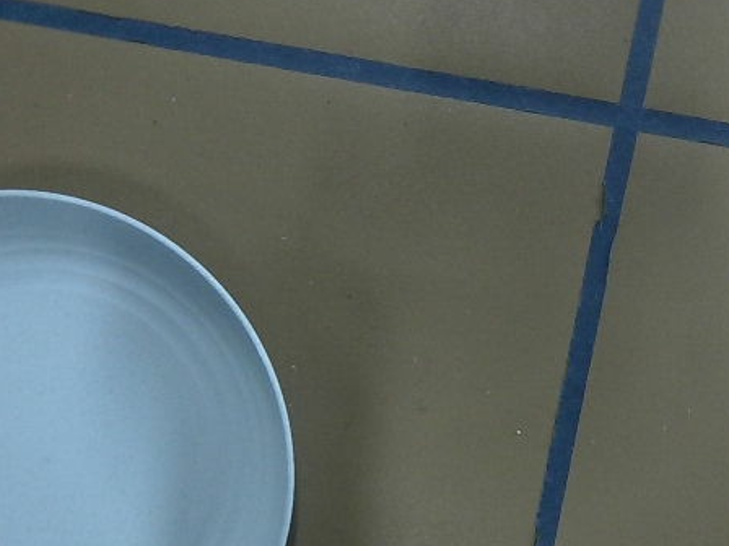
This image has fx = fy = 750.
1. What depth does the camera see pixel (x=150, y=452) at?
0.335 m
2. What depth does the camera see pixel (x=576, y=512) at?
0.320 m
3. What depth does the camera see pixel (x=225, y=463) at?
0.329 m
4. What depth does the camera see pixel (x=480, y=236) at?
0.324 m
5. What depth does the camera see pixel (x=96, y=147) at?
0.341 m
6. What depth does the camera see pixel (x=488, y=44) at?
0.324 m
